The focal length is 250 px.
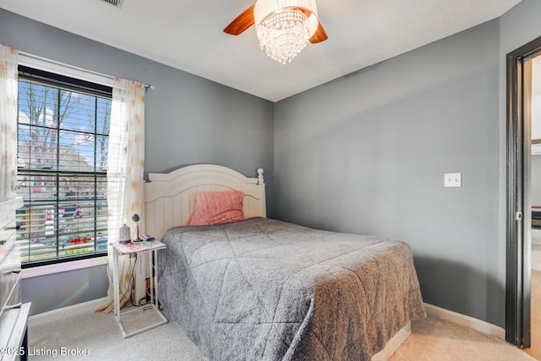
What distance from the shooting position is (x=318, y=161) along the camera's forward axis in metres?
3.20

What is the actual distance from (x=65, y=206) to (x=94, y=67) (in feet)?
4.18

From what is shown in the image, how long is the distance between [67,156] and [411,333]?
10.5 ft

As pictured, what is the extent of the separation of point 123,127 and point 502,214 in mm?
3278

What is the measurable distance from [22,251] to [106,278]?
0.65 m

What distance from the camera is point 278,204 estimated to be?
376 centimetres

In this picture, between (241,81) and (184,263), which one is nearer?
(184,263)

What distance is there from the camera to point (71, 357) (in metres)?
1.64

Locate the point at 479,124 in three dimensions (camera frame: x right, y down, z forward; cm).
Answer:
(169, -46, 195)

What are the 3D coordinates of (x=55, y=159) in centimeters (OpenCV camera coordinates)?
(-183, -18, 212)

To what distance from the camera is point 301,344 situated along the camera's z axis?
3.32 ft

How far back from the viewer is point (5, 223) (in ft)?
3.30

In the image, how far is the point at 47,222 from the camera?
6.79 ft

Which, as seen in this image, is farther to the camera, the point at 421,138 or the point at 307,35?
the point at 421,138

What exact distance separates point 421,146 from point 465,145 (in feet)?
1.09

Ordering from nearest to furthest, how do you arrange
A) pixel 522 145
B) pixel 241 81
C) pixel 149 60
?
1. pixel 522 145
2. pixel 149 60
3. pixel 241 81

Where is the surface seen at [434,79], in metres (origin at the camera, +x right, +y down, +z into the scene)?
(1.49, -0.91, 2.20)

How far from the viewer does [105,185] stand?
237 centimetres

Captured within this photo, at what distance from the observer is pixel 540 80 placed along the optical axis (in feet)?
9.12

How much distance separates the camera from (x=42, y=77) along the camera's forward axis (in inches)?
80.1

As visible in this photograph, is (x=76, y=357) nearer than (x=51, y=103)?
Yes

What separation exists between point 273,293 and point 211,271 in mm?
561

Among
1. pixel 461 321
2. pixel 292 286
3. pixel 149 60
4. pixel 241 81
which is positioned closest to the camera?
pixel 292 286
